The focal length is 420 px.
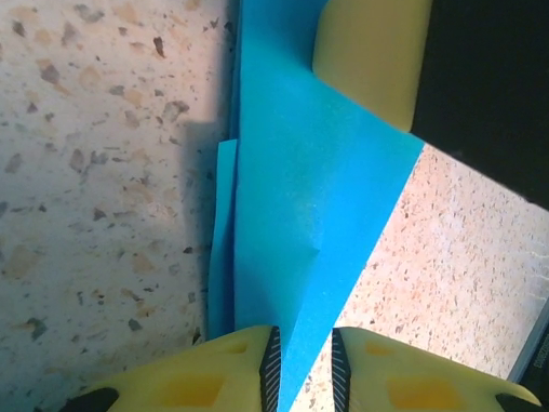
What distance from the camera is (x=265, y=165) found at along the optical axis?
0.324 feet

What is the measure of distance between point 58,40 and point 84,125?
14 mm

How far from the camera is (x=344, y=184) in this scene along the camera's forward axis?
12.2cm

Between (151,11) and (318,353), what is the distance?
99mm

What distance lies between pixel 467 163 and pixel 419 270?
119mm

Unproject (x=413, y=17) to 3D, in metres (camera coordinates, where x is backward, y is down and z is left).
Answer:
(-0.060, -0.028, -0.021)

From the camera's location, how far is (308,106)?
4.09 inches

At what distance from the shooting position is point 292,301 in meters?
0.11

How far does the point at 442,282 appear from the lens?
0.19 m

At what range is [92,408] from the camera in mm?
61

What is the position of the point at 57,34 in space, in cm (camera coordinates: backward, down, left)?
(-6.7, -2.7, 3.4)

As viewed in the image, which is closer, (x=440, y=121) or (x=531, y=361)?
(x=440, y=121)

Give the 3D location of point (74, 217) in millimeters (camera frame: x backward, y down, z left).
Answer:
(-73, 2, 34)

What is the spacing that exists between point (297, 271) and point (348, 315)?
3.4 cm

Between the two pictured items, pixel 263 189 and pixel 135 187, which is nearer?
pixel 135 187

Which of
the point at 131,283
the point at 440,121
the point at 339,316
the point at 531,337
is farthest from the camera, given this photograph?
the point at 531,337

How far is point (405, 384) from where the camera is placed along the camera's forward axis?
0.07 metres

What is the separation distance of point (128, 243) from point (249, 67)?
0.146ft

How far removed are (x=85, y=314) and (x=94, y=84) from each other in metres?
0.04

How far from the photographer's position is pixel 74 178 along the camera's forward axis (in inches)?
2.83

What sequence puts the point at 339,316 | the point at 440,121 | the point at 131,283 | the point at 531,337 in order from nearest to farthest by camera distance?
the point at 440,121 < the point at 131,283 < the point at 339,316 < the point at 531,337

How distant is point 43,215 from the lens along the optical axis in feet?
0.23

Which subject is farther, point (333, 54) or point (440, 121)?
point (333, 54)
